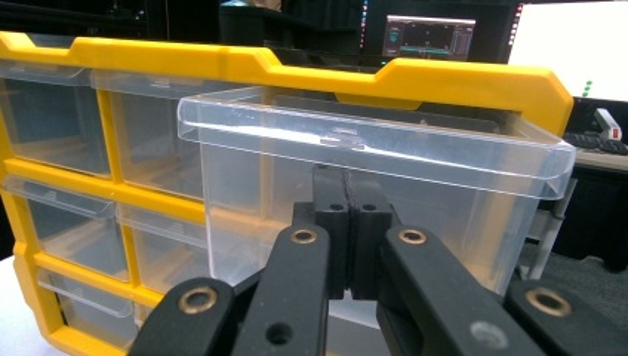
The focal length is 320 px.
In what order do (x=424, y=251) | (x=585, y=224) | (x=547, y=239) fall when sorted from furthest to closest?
1. (x=585, y=224)
2. (x=547, y=239)
3. (x=424, y=251)

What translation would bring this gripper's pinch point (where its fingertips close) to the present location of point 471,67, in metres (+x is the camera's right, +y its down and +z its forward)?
(0.055, -0.051, 0.017)

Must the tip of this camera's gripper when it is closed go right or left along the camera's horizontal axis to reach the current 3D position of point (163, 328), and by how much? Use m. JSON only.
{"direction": "left", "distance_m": 0.033}

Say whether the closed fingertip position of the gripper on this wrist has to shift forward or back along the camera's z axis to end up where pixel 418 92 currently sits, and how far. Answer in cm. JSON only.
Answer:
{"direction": "forward", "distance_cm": 2.5}

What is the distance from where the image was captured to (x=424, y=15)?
1.42m

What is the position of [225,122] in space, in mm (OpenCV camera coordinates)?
(-30, -19, 111)

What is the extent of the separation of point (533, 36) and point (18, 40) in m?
1.58

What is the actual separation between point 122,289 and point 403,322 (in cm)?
28.0

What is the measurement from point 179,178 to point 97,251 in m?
0.13

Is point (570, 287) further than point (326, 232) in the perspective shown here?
Yes

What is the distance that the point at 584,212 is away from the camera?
1586mm

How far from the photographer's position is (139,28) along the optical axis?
4.260 feet

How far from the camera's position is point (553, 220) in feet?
4.52

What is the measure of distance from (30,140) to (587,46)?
1.65m

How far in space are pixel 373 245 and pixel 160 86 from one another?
16.1 cm

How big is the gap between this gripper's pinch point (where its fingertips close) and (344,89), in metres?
0.06

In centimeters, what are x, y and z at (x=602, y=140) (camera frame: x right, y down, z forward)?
(103.0, -13.4, 114.1)

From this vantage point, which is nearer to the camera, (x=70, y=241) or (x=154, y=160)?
(x=154, y=160)

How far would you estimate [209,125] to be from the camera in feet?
0.37

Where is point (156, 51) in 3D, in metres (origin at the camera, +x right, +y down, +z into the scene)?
(-0.089, -0.071, 0.180)

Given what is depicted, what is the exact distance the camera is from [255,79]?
0.16 m

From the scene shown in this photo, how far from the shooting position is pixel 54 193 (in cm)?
25.7

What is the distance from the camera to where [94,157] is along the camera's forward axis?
24.6 centimetres

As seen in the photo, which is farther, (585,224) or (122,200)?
(585,224)

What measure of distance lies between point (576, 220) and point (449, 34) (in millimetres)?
1133

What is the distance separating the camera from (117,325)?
1.005ft

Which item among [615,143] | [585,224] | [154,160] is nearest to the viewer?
[154,160]
